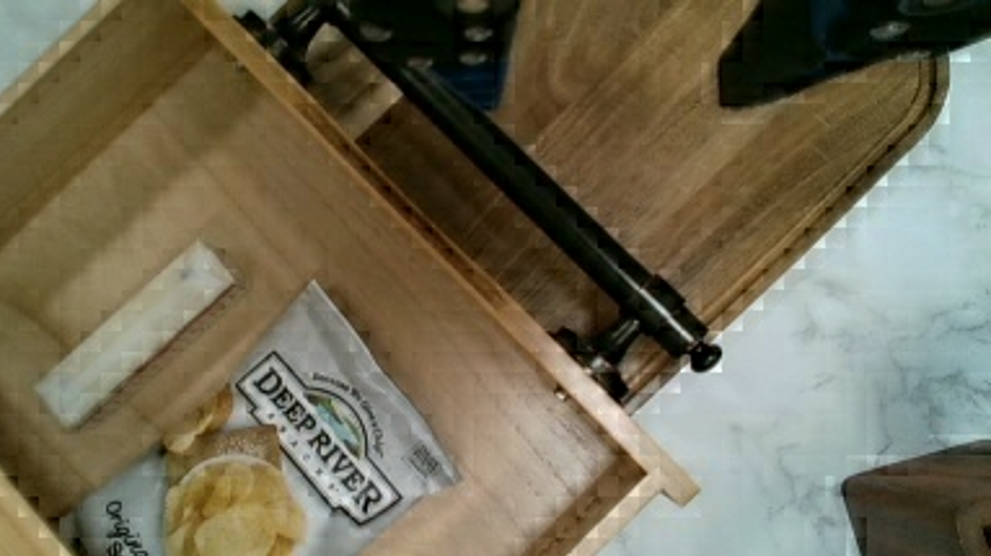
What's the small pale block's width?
3.1 cm

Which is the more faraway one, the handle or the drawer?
The drawer

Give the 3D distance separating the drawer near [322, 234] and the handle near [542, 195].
13.4 cm

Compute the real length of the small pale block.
11.7 cm

